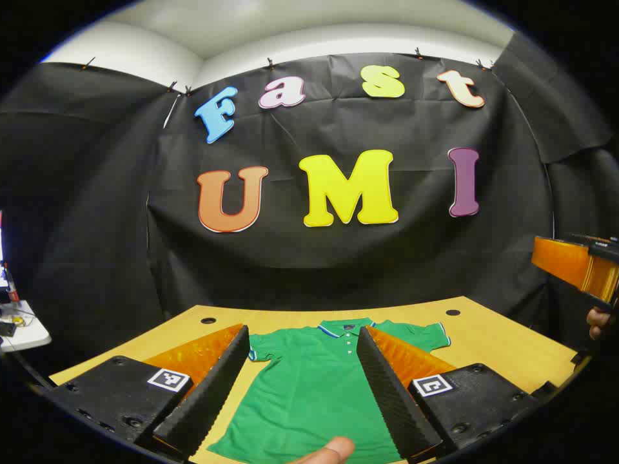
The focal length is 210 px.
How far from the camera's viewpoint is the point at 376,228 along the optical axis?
0.646m

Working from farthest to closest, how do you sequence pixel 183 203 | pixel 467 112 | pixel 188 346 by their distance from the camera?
pixel 183 203
pixel 467 112
pixel 188 346

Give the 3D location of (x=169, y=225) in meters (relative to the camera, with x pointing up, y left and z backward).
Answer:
(0.034, 0.620, -0.765)

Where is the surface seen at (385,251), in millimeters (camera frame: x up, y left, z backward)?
(-73, -250, -646)

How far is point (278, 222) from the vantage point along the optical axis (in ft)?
2.334

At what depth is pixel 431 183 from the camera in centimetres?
58.6

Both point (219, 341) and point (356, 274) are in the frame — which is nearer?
point (219, 341)

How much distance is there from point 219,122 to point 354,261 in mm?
862

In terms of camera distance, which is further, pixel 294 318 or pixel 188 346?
pixel 294 318

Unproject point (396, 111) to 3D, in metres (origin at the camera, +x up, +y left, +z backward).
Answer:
(0.496, -0.306, -0.576)

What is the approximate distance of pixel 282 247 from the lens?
712 mm

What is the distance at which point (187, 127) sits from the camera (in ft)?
2.449

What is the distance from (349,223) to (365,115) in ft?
1.486

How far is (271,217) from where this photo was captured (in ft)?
2.348

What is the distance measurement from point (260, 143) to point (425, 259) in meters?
0.783

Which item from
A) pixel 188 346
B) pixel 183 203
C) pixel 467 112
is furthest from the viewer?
pixel 183 203

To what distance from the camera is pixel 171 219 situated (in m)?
0.751

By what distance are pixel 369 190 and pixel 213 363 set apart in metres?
0.658

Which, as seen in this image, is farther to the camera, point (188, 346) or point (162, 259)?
point (162, 259)

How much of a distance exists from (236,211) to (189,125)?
58.4cm

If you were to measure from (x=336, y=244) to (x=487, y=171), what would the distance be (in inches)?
26.59

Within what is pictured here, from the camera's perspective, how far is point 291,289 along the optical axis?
72.2cm

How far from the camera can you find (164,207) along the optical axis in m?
0.745
